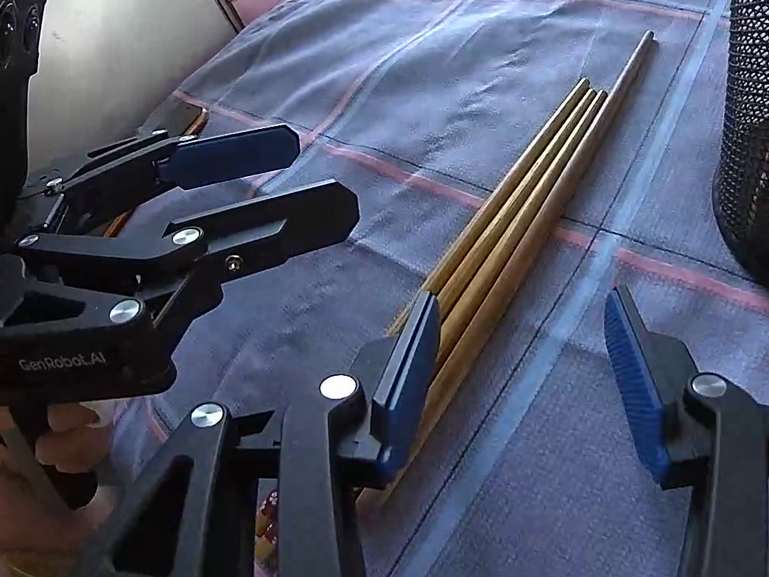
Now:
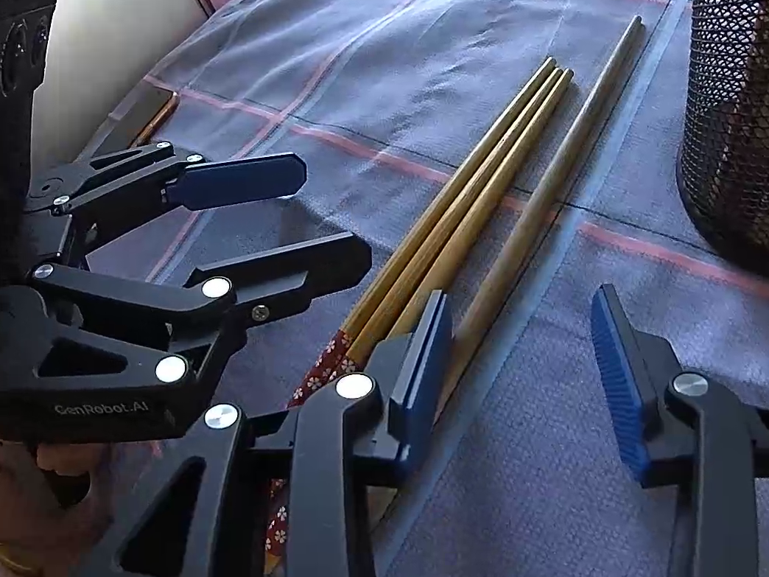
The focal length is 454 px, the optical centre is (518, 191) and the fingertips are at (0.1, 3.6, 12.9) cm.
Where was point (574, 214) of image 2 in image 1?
[609, 240]
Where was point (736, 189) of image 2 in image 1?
out of view
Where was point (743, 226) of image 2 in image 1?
out of view
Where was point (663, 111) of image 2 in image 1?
[697, 133]
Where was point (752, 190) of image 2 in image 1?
out of view
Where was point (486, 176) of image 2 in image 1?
[520, 200]
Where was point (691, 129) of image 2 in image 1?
[728, 155]
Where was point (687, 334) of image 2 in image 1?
[719, 365]
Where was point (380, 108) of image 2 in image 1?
[412, 129]
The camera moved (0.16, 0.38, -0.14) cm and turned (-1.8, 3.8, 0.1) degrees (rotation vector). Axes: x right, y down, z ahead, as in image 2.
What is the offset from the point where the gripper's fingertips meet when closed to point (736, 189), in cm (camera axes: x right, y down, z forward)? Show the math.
Same point in image 1: out of view, so can't triangulate
Estimated depth ≈ 11.6 cm
Right of the camera ≈ 6.1 cm
Down from the camera ≈ -0.1 cm
Offset = (right, down, depth) - fingertips = (6.1, -0.1, 11.6) - (0.1, 3.6, 12.9) = (6.0, -3.7, -1.3) cm
Between the fingers? no
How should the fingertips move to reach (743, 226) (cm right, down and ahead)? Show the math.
Same point in image 1: out of view, so can't triangulate
Estimated depth ≈ 12.0 cm
Right of the camera ≈ 6.6 cm
Down from the camera ≈ 1.0 cm
Offset = (right, down, depth) - fingertips = (6.6, 1.0, 12.0) - (0.1, 3.6, 12.9) = (6.5, -2.6, -0.9) cm
Between the fingers? no
